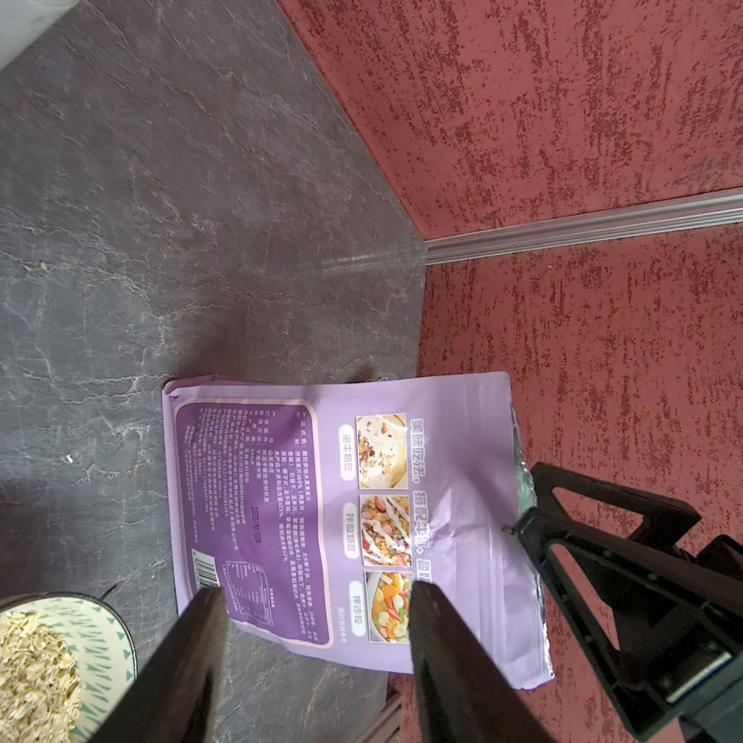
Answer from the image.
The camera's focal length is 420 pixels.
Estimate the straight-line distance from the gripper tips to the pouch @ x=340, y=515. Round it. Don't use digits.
fifteen centimetres
